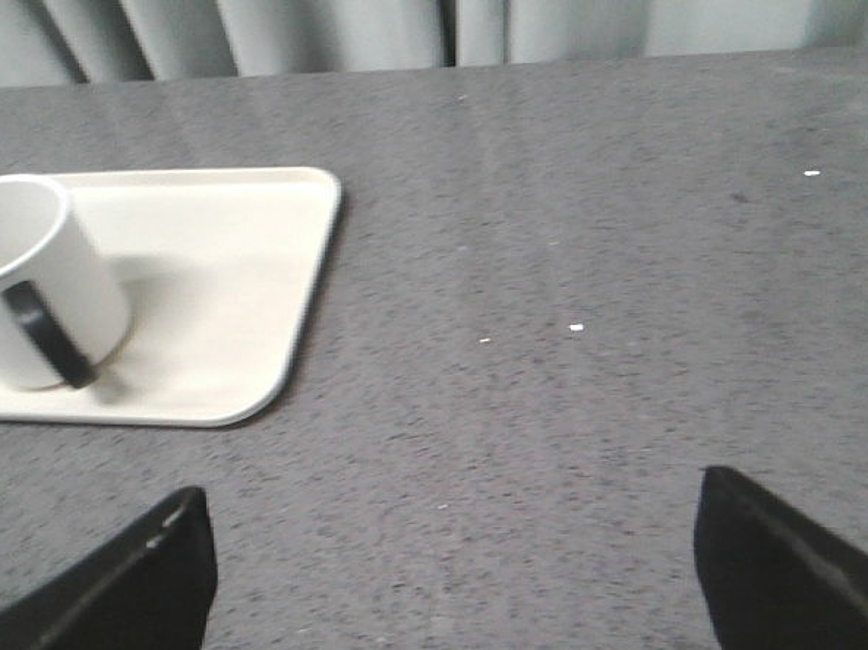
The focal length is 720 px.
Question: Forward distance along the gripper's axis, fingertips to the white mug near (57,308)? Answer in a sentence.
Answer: The remaining forward travel before the fingers are even with the white mug near (57,308) is 26.2 centimetres.

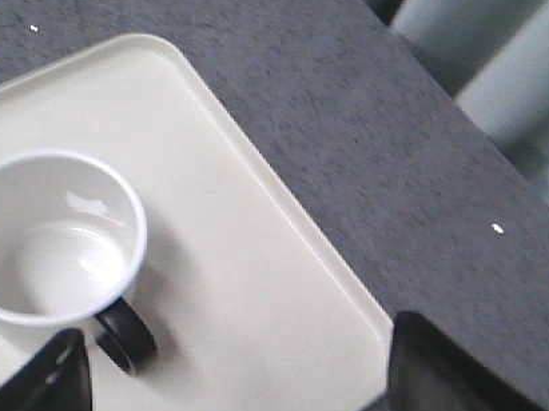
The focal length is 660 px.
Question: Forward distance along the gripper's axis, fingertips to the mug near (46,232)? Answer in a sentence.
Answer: The remaining forward travel before the fingers are even with the mug near (46,232) is 27.6 centimetres.

